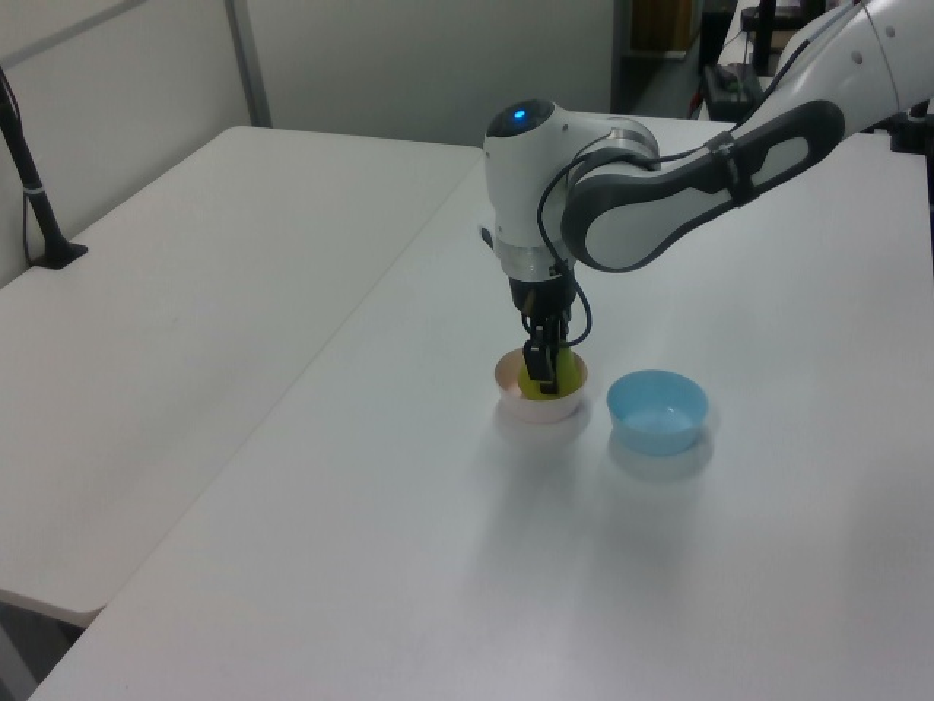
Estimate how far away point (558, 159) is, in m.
0.874
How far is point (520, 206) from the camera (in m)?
0.893
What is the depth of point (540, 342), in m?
1.001
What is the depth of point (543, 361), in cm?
99.9
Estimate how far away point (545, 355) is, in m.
0.992
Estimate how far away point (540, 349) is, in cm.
99.1
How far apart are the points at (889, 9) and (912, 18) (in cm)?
2.1
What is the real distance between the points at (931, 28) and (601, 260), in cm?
33.1
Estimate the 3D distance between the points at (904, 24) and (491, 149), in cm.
37.3
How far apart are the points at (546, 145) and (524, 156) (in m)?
0.024
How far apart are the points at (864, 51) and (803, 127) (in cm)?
8.2
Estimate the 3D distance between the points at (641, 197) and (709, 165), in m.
0.064
